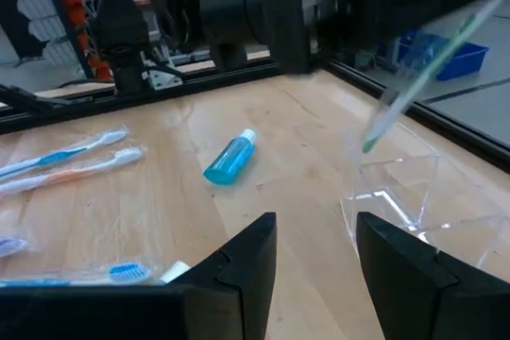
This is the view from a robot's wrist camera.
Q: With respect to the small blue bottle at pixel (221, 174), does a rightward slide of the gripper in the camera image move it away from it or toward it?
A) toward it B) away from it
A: B
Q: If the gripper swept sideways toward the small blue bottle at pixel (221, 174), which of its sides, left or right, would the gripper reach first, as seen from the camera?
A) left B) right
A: B
